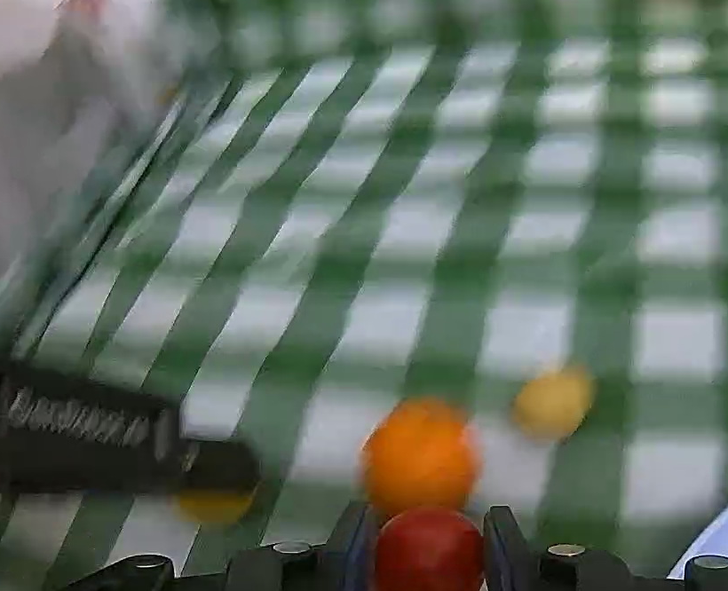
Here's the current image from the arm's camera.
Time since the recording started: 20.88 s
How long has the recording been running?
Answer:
The recording has been running for 20.88 s.
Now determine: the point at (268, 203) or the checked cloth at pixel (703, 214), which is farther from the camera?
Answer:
point at (268, 203)
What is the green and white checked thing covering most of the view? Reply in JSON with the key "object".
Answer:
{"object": "tablecloth"}
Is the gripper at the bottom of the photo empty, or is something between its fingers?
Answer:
Something round is between the gripper's fingers.
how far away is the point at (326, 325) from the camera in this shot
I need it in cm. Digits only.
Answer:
28.4
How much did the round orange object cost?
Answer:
The photo doesn't show what it cost, so I can't tell.
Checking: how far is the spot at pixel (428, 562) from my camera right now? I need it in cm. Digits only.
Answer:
12.1
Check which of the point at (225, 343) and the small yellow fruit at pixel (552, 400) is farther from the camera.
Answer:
point at (225, 343)
